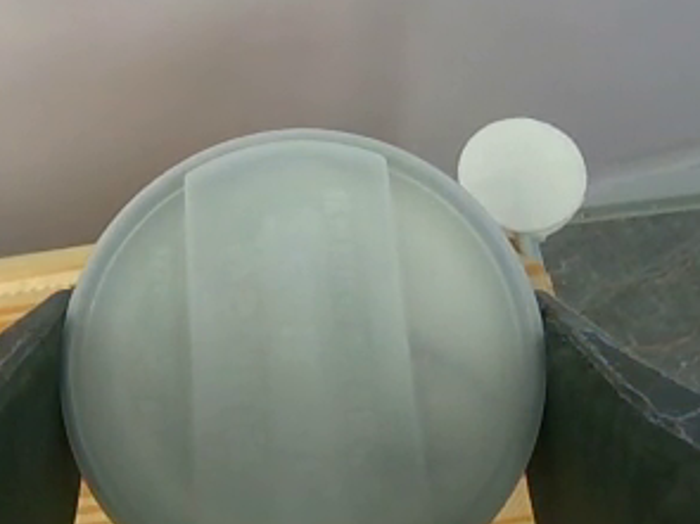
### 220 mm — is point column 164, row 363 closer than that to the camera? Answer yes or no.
Yes.

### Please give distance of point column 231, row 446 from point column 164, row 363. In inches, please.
0.6

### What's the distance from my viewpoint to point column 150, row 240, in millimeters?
129

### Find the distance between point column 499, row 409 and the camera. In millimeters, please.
125

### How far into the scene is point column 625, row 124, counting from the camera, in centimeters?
57.5

